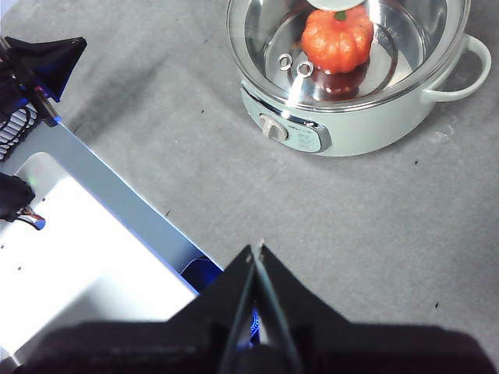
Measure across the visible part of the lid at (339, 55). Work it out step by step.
True size ≈ 21.3 cm
Edges: (234, 55), (451, 55)
Size in the image = 451 - 234 = 217 px
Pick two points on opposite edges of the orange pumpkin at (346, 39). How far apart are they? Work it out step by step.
True size ≈ 7.9 cm
Edges: (301, 45), (373, 37)
Size in the image = √((373 - 301)² + (45 - 37)²) = 72 px
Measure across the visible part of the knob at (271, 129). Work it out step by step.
True size ≈ 3.2 cm
Edges: (262, 122), (285, 139)
Size in the image = √((285 - 262)² + (139 - 122)²) = 29 px
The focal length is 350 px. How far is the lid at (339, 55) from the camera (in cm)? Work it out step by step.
Depth = focal length × true size / size in the image = 350 × 21.3 / 217 = 34.4 cm
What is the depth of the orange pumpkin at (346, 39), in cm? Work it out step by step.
Depth = focal length × true size / size in the image = 350 × 7.9 / 72 = 38.4 cm
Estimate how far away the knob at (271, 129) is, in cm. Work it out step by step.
Depth = focal length × true size / size in the image = 350 × 3.2 / 29 = 38.6 cm
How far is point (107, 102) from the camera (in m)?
0.568
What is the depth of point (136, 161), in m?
0.524
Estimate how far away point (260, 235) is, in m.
0.450
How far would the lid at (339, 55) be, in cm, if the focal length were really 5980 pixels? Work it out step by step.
Depth = focal length × true size / size in the image = 5980 × 21.3 / 217 = 587.0 cm
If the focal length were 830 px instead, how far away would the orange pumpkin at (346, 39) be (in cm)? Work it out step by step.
Depth = focal length × true size / size in the image = 830 × 7.9 / 72 = 91.1 cm
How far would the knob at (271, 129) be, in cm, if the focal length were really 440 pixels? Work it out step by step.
Depth = focal length × true size / size in the image = 440 × 3.2 / 29 = 48.6 cm
